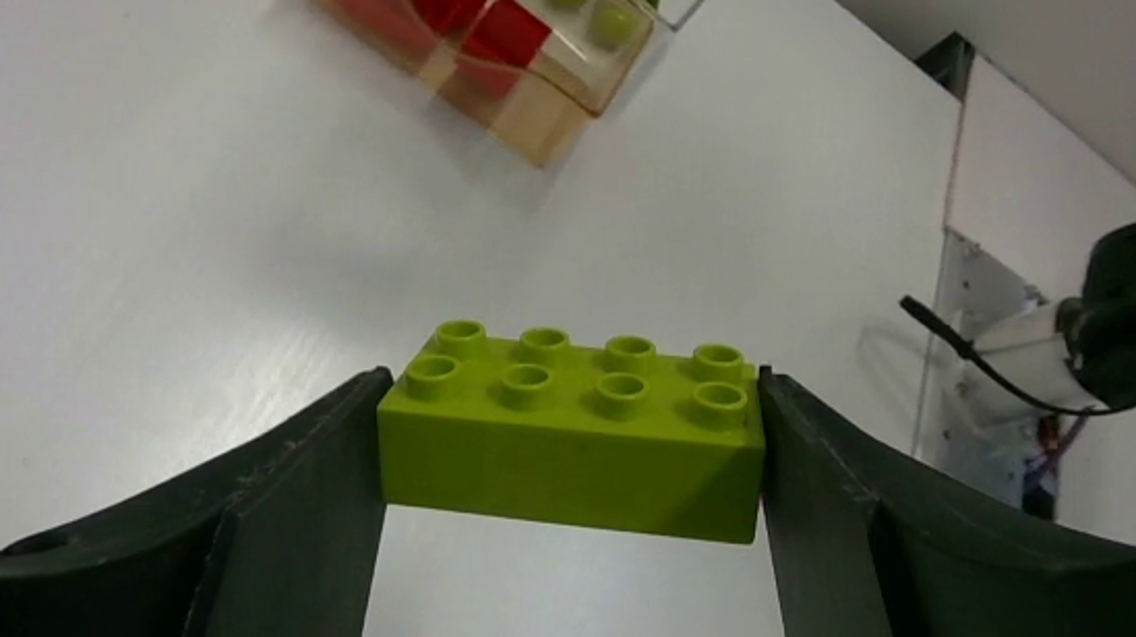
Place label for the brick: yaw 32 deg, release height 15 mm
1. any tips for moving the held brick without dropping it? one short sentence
Keep a steady grip on both ends and set it down flat before opening the fingers.
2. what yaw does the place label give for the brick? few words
32 deg
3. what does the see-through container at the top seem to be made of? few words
clear plastic, by the look
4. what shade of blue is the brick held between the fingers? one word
Green
